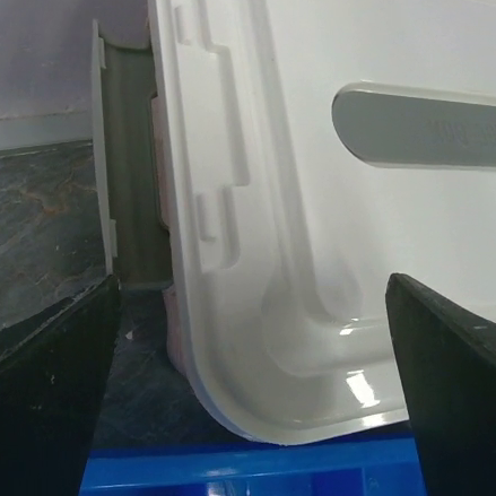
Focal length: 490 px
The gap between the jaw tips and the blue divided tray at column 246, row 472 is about 4.0in.
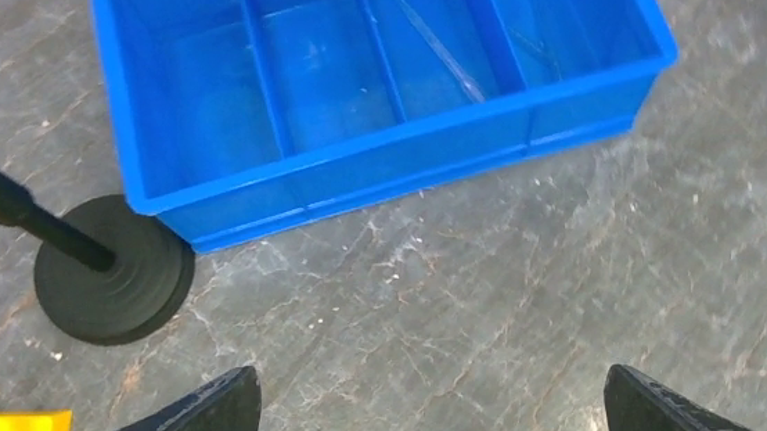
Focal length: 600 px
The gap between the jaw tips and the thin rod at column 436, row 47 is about 15.0in.
